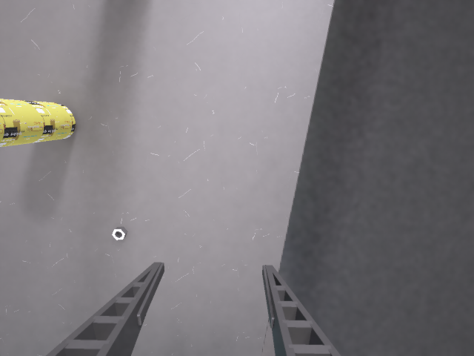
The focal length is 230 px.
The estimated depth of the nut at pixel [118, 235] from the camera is 39.2 centimetres.
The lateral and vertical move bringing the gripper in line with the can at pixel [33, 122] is 23.2 centimetres to the left and 6.7 centimetres up.
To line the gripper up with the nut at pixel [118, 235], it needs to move 19.3 centimetres to the left.
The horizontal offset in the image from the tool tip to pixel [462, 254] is 23.8 centimetres to the right.
